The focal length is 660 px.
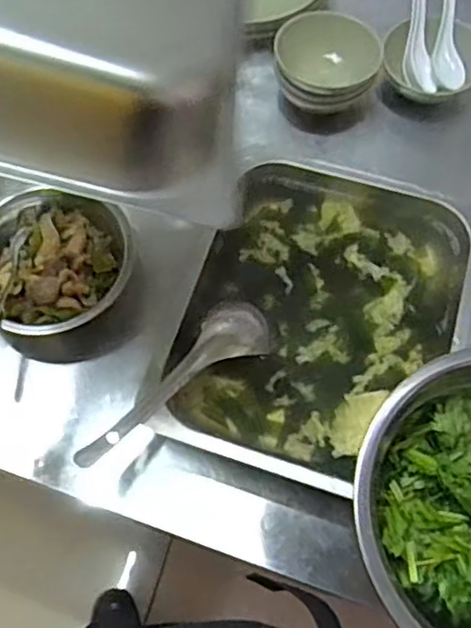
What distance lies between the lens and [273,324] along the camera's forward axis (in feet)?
2.203

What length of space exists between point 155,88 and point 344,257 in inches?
15.42

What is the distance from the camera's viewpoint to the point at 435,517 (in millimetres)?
375

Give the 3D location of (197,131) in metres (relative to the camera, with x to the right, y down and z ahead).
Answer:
(-0.021, -0.099, 0.359)

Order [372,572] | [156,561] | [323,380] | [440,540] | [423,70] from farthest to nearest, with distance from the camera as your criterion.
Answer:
[156,561], [423,70], [323,380], [440,540], [372,572]

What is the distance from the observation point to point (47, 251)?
662 mm

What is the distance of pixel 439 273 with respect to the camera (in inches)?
27.01

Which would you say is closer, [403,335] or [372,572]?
[372,572]

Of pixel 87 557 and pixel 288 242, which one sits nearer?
pixel 288 242

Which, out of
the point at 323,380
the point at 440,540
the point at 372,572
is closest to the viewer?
the point at 372,572

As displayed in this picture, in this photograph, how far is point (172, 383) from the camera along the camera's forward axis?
0.588 meters

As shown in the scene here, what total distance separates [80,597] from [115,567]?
9.8cm

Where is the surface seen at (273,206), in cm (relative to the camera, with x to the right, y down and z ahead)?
(4.0, -11.6, 72.0)

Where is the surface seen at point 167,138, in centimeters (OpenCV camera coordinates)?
(-3.6, -9.2, 34.4)

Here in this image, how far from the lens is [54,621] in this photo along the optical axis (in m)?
1.354

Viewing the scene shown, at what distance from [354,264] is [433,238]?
0.088m

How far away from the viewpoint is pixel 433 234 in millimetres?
695

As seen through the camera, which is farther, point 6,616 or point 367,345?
point 6,616

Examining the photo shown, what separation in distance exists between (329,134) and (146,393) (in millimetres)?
392

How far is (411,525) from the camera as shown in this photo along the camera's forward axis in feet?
1.232

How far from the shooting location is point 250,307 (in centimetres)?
65.8

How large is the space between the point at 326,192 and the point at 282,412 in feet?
0.796

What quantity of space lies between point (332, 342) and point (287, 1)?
438 millimetres
